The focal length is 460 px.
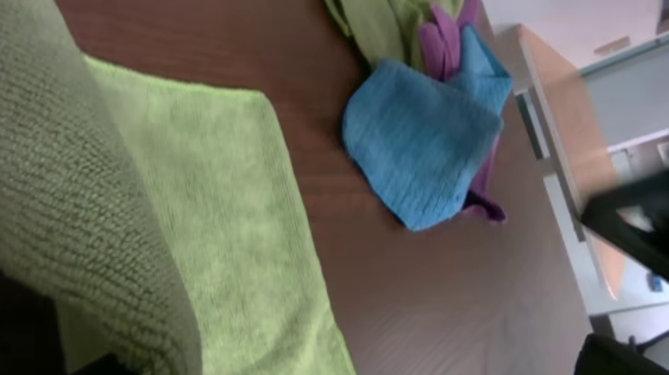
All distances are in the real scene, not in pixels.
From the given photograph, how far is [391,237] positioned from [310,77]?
151 millimetres

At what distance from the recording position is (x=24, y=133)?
0.100 metres

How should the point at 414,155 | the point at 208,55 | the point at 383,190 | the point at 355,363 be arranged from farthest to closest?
1. the point at 414,155
2. the point at 383,190
3. the point at 355,363
4. the point at 208,55

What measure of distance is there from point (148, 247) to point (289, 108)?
244 mm

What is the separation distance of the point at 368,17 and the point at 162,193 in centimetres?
30.2

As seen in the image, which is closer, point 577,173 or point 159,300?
point 159,300

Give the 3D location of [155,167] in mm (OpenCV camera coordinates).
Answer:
(-88, -10, 233)

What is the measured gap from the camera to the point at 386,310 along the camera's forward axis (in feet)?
1.163

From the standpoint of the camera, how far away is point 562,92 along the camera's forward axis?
5.064 ft

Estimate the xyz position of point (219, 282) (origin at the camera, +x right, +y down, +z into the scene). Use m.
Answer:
(-0.059, 0.050, 0.241)

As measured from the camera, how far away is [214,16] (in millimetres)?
299

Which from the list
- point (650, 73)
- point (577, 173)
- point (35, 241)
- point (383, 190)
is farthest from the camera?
point (650, 73)

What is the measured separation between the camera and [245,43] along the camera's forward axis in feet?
1.031

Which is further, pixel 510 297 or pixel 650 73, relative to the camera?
pixel 650 73

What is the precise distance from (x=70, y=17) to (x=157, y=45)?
0.143 feet

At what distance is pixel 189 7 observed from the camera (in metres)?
0.284

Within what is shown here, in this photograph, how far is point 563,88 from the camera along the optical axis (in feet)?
5.253

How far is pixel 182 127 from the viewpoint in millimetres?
253

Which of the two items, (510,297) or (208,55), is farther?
(510,297)

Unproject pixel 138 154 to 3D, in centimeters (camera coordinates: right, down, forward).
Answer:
(-9.4, -1.6, 22.8)

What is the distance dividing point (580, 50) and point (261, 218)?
1.985 metres

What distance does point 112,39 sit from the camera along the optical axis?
23.6 cm

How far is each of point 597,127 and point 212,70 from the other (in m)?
2.287
